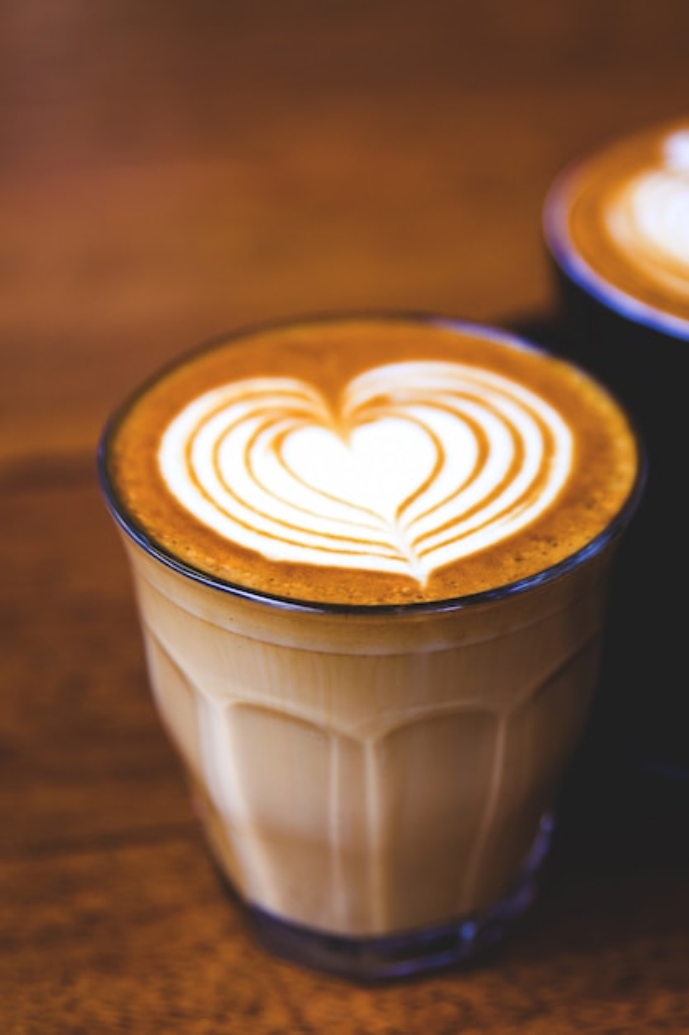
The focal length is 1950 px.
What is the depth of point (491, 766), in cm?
30.5
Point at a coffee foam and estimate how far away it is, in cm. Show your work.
Location: (374, 463)
Opposite edges: (111, 463), (631, 458)
Size in pixels = √((631 − 111)² + (463 − 458)²) = 520 px
Physical size ≈ 8.4 cm
Distance = focal length × physical size ÷ size in pixels = 1950 × 8.4 ÷ 520 = 31.5 cm
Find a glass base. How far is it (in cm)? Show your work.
Location: (405, 943)
Opposite edges: (273, 953), (531, 903)
Size in pixels = √((531 − 273)² + (953 − 903)²) = 263 px
Physical size ≈ 4.4 cm
Distance = focal length × physical size ÷ size in pixels = 1950 × 4.4 ÷ 263 = 32.6 cm
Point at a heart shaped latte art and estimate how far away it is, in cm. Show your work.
Location: (367, 467)
Opposite edges: (162, 470), (569, 460)
Size in pixels = √((569 − 162)² + (470 − 460)²) = 407 px
Physical size ≈ 6.5 cm
Distance = focal length × physical size ÷ size in pixels = 1950 × 6.5 ÷ 407 = 31.1 cm
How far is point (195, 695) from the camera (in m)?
0.31
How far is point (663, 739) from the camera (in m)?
0.36
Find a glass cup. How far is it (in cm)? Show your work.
Location: (372, 720)
Opposite edges: (238, 338), (451, 958)
Size in pixels = √((451 − 238)² + (958 − 338)²) = 656 px
Physical size ≈ 10.2 cm
Distance = focal length × physical size ÷ size in pixels = 1950 × 10.2 ÷ 656 = 30.3 cm
